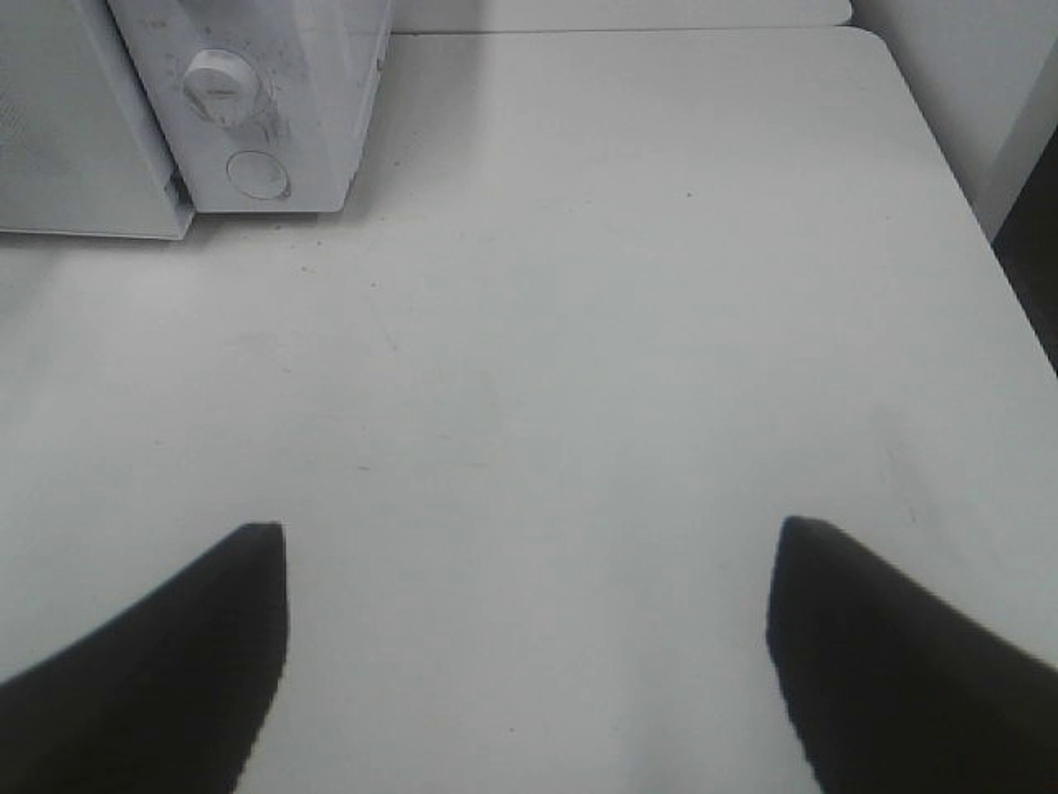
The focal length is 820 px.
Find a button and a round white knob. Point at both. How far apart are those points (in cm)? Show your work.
Button: at (255, 172), depth ~ 49.8 cm
Round white knob: at (222, 83), depth ~ 43.5 cm
Difference across the image ~ 3.2 cm
Depth difference = 49.8 - 43.5 = 6.3 cm
Straight-line distance = sqrt(difference across the image**2 + depth difference**2) = sqrt(3.2**2 + 6.3**2) = 7.1 cm
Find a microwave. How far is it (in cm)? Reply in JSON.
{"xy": [152, 114], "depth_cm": 47.8}
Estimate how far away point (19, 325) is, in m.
0.486
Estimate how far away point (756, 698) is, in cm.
33.9
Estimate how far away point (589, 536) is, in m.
0.388
